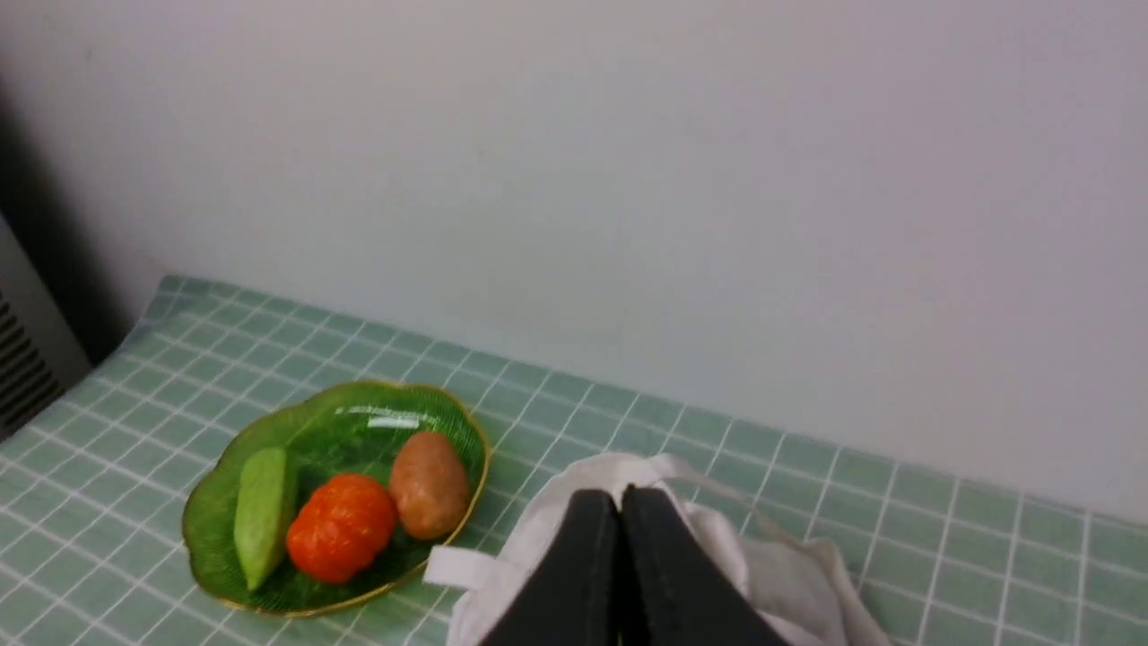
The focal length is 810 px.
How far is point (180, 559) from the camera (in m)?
0.60
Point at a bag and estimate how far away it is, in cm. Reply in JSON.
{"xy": [787, 575], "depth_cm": 51.5}
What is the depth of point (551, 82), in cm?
52.6
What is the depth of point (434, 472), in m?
0.58
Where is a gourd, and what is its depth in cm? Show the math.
Pixel: (341, 530)
Edges: (308, 501), (375, 555)
Apparent size = √((375 - 308)² + (555 - 501)²) = 86 px
True size ≈ 5.9 cm
Distance from the camera = focal length · true size / apparent size = 810 · 5.9 / 86 = 55.6 cm
